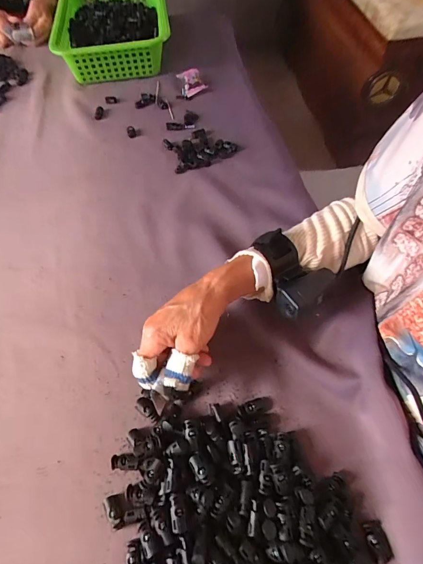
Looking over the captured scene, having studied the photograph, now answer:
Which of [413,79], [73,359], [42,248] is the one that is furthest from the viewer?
[413,79]

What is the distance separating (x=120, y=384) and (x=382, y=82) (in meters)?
1.06

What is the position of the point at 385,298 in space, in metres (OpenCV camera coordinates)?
(0.178, 0.016, 0.358)

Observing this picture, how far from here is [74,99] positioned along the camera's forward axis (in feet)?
1.98

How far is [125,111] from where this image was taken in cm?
60.8

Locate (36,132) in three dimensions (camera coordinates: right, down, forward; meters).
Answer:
(-0.322, -0.276, 0.583)

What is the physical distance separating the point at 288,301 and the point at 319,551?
0.20m

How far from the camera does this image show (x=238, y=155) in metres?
0.54

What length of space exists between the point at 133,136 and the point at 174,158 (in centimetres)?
10.2

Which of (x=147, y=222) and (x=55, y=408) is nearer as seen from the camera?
(x=55, y=408)

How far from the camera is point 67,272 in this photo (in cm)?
43.6

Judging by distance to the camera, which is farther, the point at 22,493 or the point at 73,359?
the point at 73,359

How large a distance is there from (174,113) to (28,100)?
29.2cm

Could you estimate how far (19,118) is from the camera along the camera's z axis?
599mm

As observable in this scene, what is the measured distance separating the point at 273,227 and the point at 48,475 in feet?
1.27

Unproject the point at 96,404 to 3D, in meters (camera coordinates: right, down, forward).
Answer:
(-0.124, 0.130, 0.358)

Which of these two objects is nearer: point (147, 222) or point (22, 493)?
point (22, 493)

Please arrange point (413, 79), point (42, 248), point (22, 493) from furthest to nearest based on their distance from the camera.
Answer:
point (413, 79)
point (42, 248)
point (22, 493)

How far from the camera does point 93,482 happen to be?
325 mm

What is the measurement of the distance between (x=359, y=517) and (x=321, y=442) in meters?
0.06

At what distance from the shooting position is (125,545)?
11.82 inches

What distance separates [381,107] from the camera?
101.6cm

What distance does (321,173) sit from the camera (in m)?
1.25
